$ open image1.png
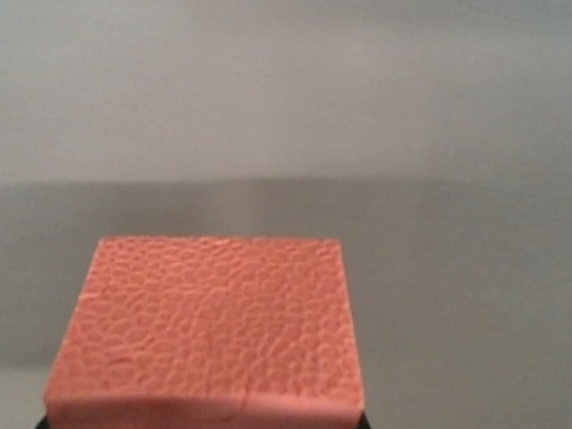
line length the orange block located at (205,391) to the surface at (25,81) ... 5.3 inches
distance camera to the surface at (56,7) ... 7.9 inches
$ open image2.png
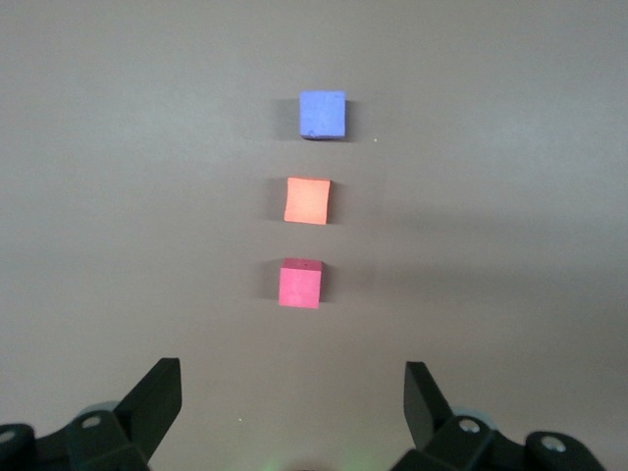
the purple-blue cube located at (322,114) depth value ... 20.3 inches
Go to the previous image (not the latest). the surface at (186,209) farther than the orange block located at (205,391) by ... 4.3 inches
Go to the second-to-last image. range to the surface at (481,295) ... 9.9 inches
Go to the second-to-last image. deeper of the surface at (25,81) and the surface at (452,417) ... the surface at (452,417)
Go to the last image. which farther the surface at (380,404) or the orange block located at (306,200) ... the surface at (380,404)
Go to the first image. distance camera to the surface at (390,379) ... 10.4 inches
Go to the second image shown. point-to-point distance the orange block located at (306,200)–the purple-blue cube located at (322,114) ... 4.7 inches
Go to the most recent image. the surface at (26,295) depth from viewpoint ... 25.0 inches
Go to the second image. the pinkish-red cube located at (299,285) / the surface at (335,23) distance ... 15.1 inches
